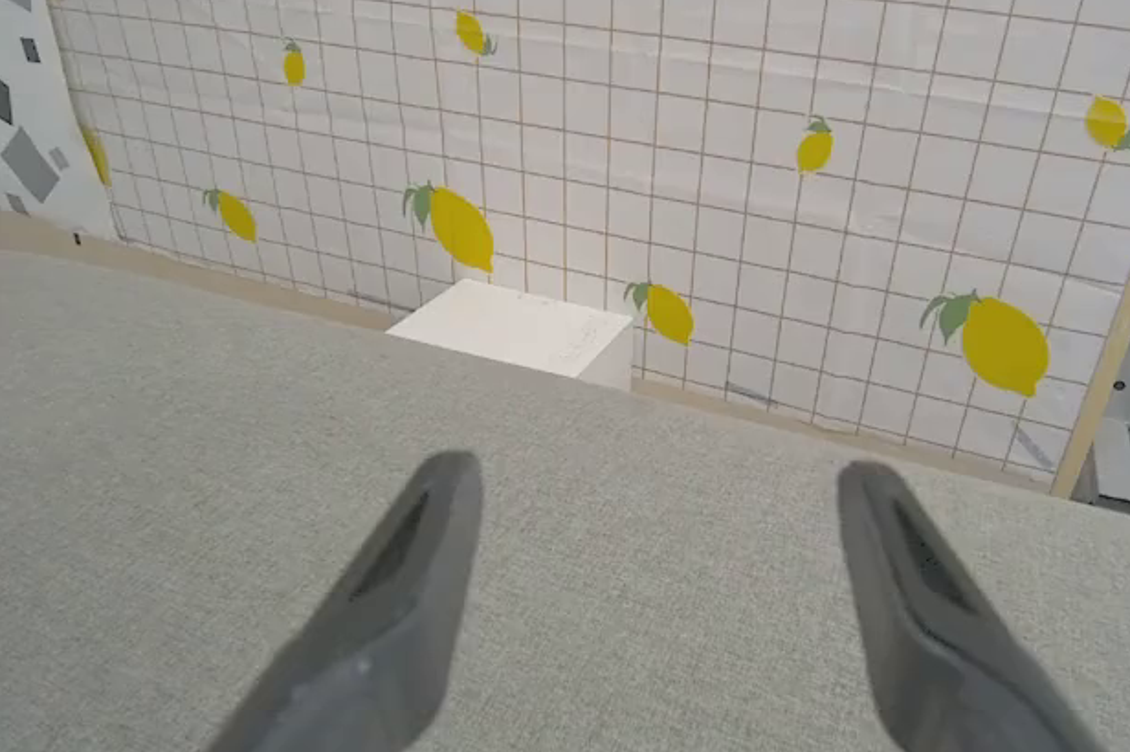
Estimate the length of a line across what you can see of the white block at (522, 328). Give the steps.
Real size ≈ 24.0 cm
Edges: (425, 306), (630, 354)
Apparent size = sqrt((630 - 425)^2 + (354 - 306)^2) = 211 px
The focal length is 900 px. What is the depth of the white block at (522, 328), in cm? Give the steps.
Depth = focal length * real size / apparent size = 900 * 24.0 / 211 = 102.4 cm
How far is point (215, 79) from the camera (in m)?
1.067
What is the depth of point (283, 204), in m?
1.125
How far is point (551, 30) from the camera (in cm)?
87.9
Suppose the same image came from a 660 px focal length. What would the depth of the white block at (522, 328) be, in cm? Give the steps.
Depth = focal length * real size / apparent size = 660 * 24.0 / 211 = 75.1 cm
